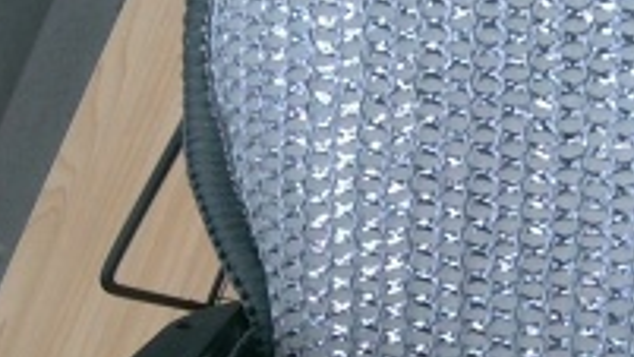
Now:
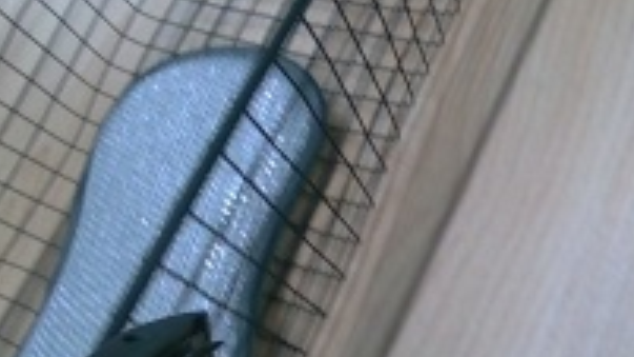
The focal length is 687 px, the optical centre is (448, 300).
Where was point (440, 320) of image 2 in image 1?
out of view
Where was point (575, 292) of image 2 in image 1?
out of view
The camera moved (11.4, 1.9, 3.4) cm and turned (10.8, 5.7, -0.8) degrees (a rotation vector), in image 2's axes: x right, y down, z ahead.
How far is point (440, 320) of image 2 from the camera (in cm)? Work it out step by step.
Match in image 1: out of view, so can't triangulate
Depth by eye ≈ 21.0 cm
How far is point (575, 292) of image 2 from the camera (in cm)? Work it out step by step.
Match in image 1: out of view, so can't triangulate
Depth by eye ≈ 20.1 cm
